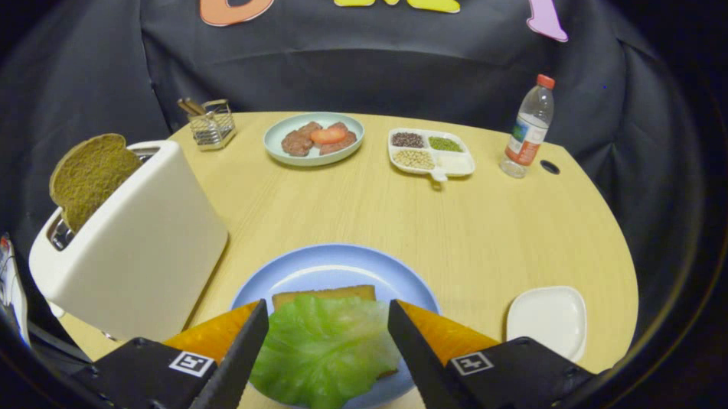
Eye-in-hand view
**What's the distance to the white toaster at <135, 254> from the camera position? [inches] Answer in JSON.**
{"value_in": 5.1}

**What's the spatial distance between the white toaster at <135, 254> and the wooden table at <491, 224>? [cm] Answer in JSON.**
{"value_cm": 43.6}

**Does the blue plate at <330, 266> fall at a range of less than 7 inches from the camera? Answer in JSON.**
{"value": false}

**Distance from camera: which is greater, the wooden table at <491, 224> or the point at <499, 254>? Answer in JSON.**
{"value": "wooden table at <491, 224>"}

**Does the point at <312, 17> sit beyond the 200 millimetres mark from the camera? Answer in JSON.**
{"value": true}

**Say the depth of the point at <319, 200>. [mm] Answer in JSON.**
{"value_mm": 362}

